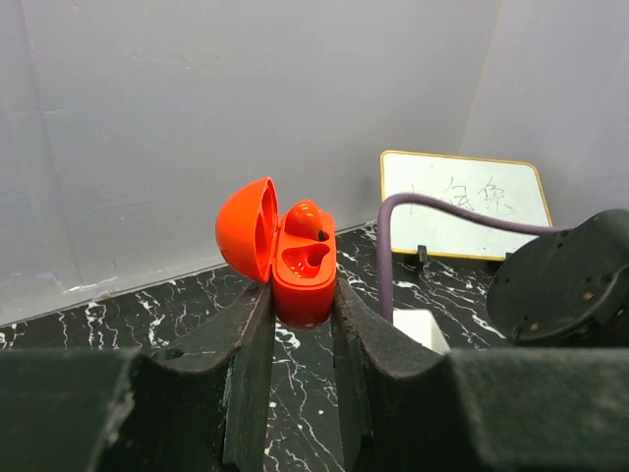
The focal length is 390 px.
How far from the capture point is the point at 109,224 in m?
0.510

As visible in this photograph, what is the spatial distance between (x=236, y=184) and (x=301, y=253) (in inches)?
19.15

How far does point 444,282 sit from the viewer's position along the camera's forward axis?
1.978 feet

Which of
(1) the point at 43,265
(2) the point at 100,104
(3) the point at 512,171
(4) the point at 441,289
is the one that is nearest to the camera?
(2) the point at 100,104

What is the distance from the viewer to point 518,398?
3.0 centimetres

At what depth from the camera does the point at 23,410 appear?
0.099 ft

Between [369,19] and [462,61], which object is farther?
[462,61]

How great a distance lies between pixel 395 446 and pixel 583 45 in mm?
824

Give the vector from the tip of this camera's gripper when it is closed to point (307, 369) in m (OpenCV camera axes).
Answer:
(0.002, 0.127, 0.281)

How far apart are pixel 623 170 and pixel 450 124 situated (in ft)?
1.057

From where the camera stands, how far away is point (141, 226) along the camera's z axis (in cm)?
53.6

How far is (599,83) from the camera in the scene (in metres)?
0.633

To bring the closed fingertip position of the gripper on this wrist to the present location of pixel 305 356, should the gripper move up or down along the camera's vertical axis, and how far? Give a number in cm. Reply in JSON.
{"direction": "down", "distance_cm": 11.8}

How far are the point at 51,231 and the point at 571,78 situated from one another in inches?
33.33

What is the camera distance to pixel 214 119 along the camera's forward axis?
536 mm

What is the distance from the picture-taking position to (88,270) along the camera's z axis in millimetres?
518

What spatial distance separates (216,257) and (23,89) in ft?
1.068

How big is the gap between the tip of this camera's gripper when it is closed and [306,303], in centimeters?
3.0

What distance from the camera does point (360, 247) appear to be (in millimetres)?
681

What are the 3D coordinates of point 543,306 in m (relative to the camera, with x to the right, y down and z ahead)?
(0.093, 0.027, 0.150)

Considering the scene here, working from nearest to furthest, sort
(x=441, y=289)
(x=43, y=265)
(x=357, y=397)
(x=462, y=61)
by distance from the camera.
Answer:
(x=357, y=397)
(x=43, y=265)
(x=441, y=289)
(x=462, y=61)

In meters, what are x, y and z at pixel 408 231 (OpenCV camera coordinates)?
(0.168, -0.012, 0.639)

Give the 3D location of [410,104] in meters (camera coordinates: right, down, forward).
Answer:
(0.198, -0.257, 0.738)

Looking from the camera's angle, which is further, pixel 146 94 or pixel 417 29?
pixel 417 29

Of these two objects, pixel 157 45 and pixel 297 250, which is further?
pixel 157 45

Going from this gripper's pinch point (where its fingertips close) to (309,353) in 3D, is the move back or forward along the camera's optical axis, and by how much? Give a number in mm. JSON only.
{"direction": "forward", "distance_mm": 303}

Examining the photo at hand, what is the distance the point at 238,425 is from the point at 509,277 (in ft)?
0.478
